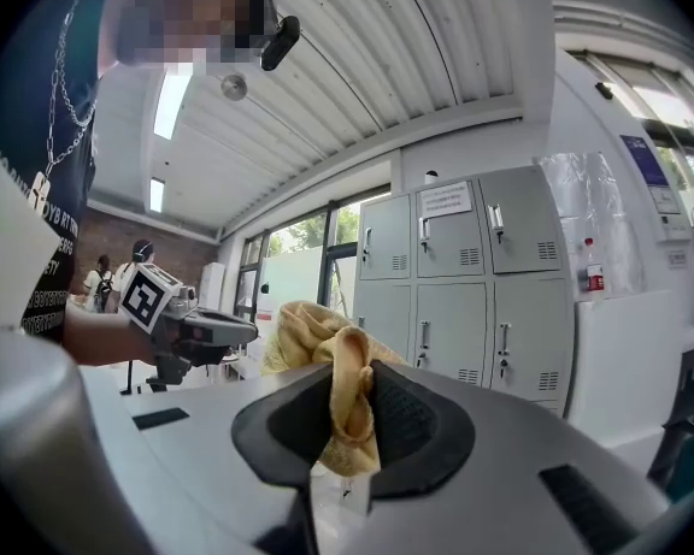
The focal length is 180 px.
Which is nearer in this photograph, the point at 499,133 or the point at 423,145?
the point at 499,133

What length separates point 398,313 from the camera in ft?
2.47

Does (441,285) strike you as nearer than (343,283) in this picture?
Yes

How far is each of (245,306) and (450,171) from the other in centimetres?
399.9

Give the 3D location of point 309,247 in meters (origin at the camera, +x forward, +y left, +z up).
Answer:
(2.542, 0.542, 0.427)

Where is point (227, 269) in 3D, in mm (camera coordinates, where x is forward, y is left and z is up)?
(3672, 2673, 172)

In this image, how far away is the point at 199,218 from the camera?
3.62 m

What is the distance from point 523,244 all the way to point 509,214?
0.13 meters

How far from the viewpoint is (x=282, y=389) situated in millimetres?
71

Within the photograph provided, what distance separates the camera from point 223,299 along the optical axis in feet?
11.65

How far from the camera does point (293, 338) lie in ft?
0.39

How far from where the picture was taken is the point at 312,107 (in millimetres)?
1280

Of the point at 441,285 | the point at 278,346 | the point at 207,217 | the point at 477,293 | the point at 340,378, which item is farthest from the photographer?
the point at 207,217

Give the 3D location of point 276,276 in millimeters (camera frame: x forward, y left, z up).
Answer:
(2959, 1183, 16)

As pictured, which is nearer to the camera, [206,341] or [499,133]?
[206,341]

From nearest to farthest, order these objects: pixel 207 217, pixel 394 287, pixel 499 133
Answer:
1. pixel 394 287
2. pixel 499 133
3. pixel 207 217

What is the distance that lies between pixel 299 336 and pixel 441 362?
0.69 meters

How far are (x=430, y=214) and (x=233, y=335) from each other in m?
0.82

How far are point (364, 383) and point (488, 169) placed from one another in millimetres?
1540

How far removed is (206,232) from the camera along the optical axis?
13.208ft

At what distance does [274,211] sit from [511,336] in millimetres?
3126

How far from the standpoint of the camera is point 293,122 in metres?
1.44

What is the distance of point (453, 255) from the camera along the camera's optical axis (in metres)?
0.65
